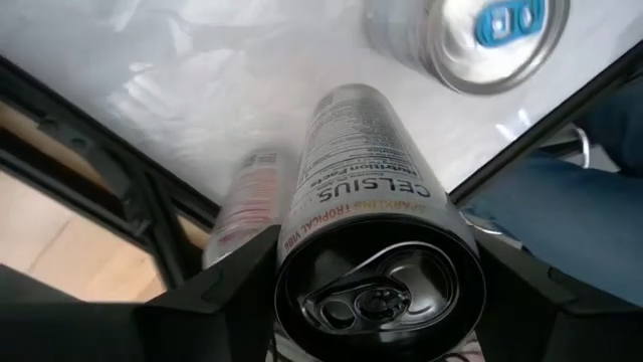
Compute the norm of the vector from the surface at [428, 310] to the surface at [235, 239].
1. 36 cm 2. 21 cm 3. 12 cm
3
how far away is the surface at [43, 29] from the camera in this shot
1. 77 cm 2. 22 cm 3. 41 cm
2
Judging by depth only, is the surface at [293, 179] nearer to the viewer than the surface at [428, 310]?
1. Yes 2. No
2
Is the surface at [215, 193] located more distant from the camera compared to the surface at [235, 239]?
1. No 2. Yes
2
